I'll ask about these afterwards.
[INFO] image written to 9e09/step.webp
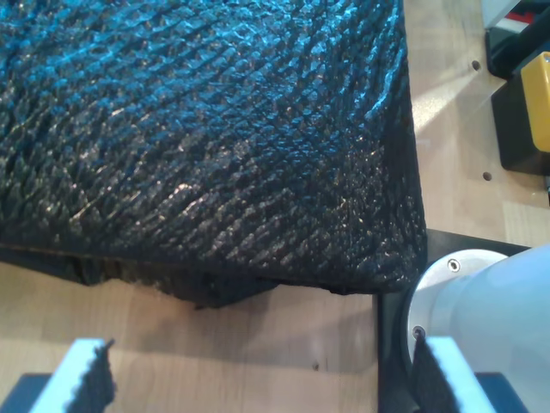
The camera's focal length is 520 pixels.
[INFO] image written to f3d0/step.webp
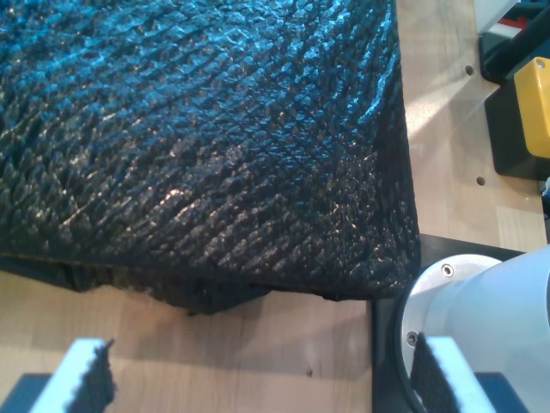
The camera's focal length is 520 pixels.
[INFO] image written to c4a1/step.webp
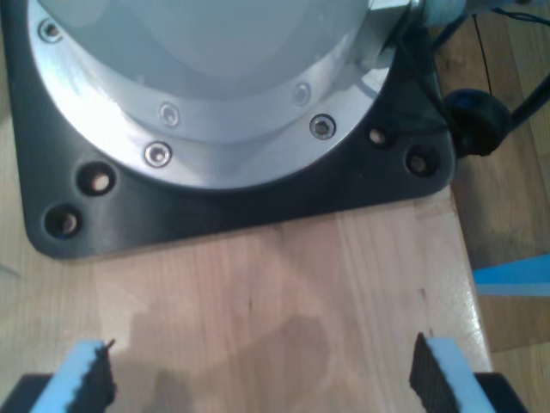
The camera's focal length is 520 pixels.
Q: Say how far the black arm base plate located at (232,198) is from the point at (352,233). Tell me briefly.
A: ~4.4 cm
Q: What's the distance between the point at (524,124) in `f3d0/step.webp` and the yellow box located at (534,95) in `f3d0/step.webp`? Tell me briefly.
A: Around 2.1 cm, point to point.
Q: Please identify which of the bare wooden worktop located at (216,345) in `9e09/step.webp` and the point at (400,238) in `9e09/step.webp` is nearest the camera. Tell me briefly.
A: Looks like the point at (400,238) in `9e09/step.webp`.
